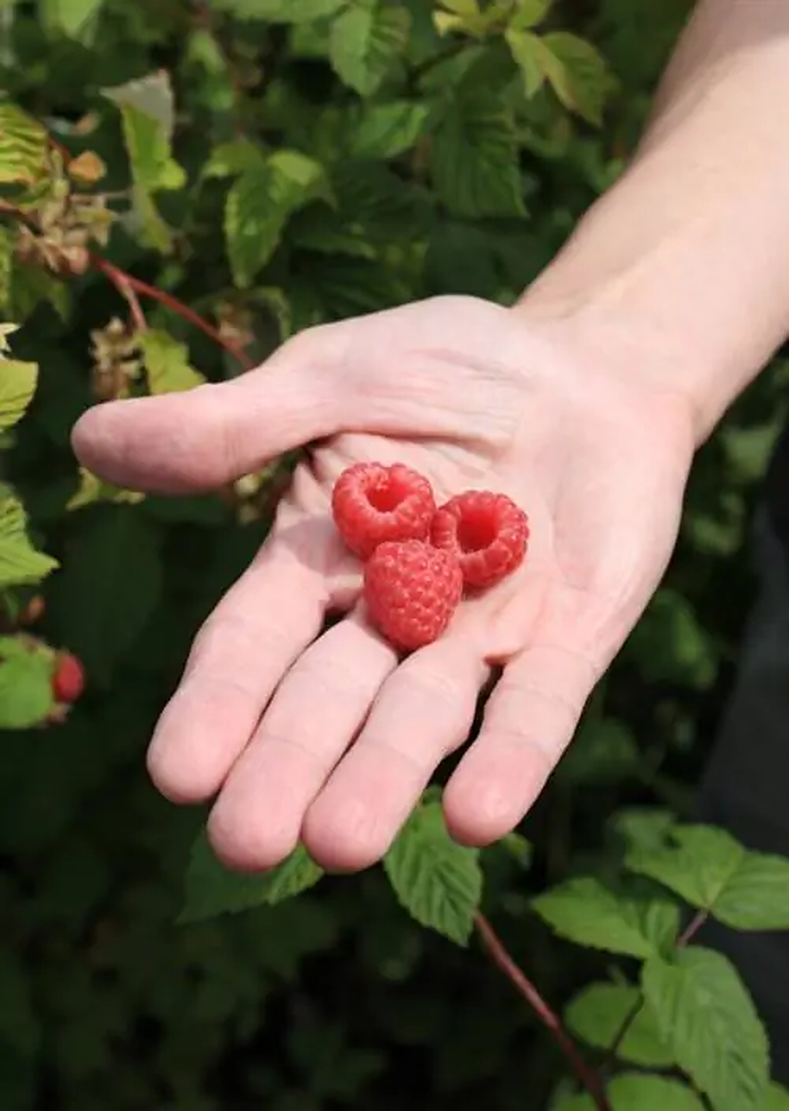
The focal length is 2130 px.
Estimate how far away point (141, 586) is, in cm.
51.1
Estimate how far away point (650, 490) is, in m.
0.49
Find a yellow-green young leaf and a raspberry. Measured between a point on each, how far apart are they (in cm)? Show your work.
Yellow-green young leaf: at (149, 149), depth ≈ 48.3 cm
Raspberry: at (412, 592), depth ≈ 45.5 cm
Offset in the image plane ≈ 11.7 cm
Depth offset = 48.3 - 45.5 = 2.8 cm
Total distance = sqrt(offset in the image plane^2 + depth offset^2) = sqrt(11.7^2 + 2.8^2) = 12.0 cm
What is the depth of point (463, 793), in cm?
41.9
